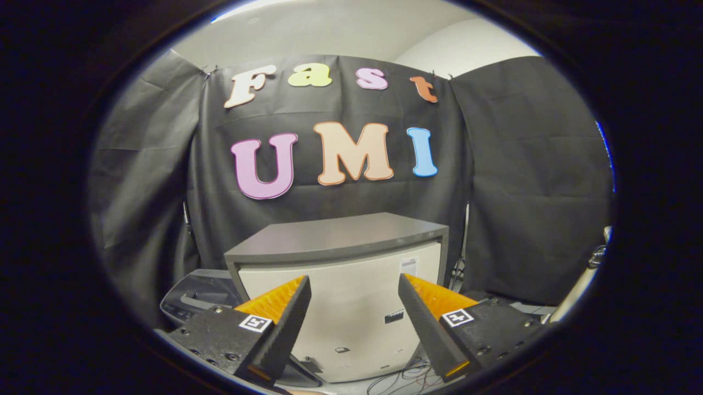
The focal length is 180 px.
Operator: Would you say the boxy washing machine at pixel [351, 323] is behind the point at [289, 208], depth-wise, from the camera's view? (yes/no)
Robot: No.
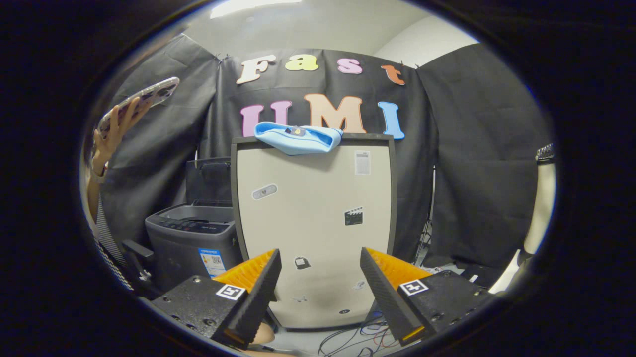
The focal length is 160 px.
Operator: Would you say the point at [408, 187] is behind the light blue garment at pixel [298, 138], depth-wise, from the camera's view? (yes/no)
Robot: Yes.
